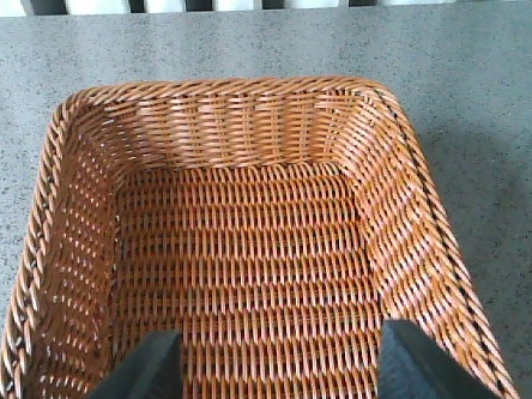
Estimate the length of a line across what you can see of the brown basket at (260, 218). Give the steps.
Physical span ≈ 24.7 cm
Opposite edges: (11, 301), (478, 301)
Apparent span = 478 − 11 = 467 px
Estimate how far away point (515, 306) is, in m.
0.396
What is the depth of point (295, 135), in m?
0.450
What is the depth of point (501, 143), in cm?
50.5
